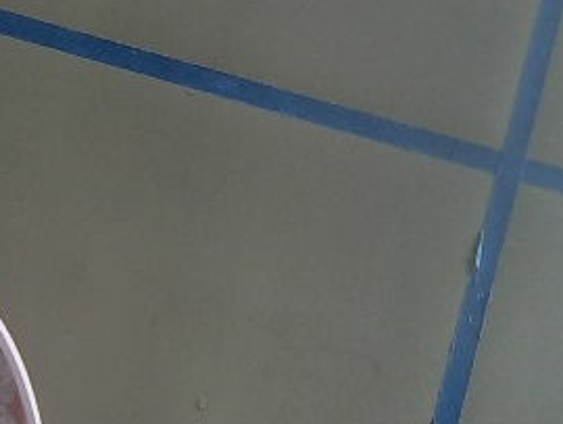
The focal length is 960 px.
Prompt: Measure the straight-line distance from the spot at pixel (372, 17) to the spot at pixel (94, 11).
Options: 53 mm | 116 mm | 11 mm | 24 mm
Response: 116 mm

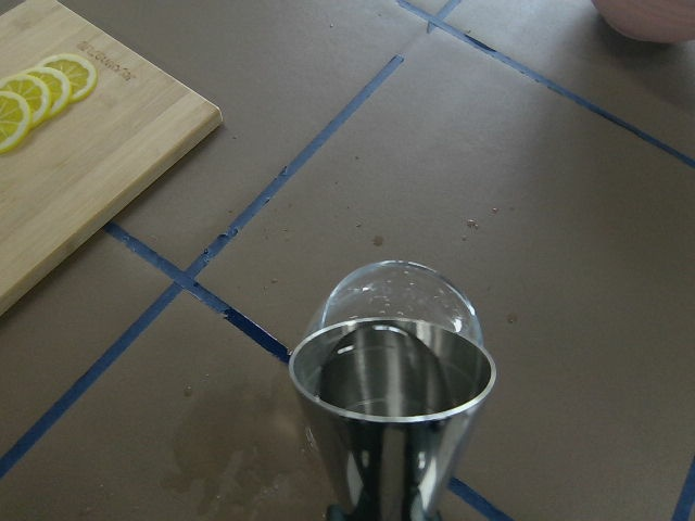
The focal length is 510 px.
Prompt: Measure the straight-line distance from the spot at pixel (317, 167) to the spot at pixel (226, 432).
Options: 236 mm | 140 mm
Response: 236 mm

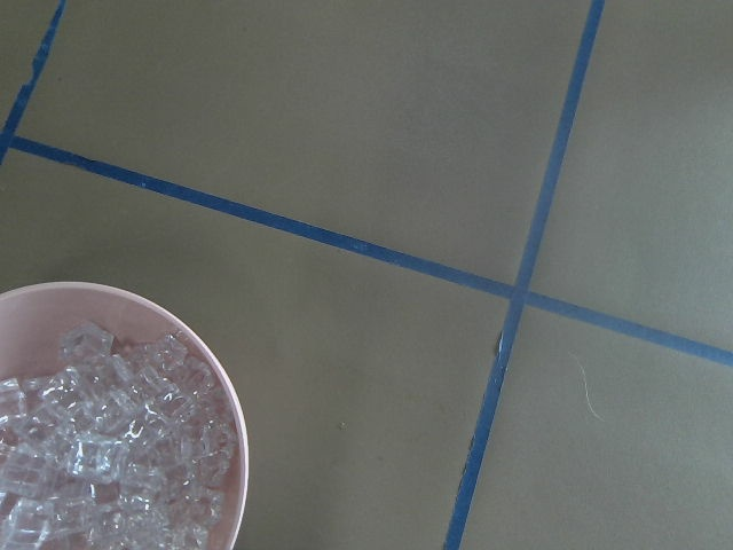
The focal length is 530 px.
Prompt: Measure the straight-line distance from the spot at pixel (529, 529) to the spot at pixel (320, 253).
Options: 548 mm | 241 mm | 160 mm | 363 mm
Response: 241 mm

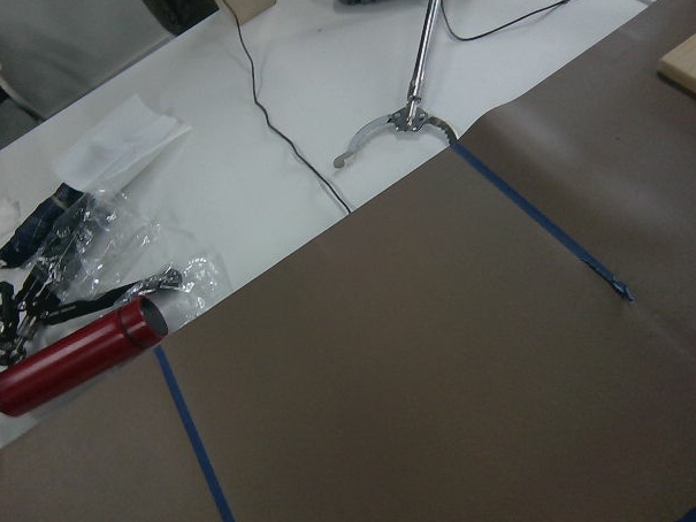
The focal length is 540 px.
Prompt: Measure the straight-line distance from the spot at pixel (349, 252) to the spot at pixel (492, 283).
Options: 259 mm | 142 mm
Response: 142 mm

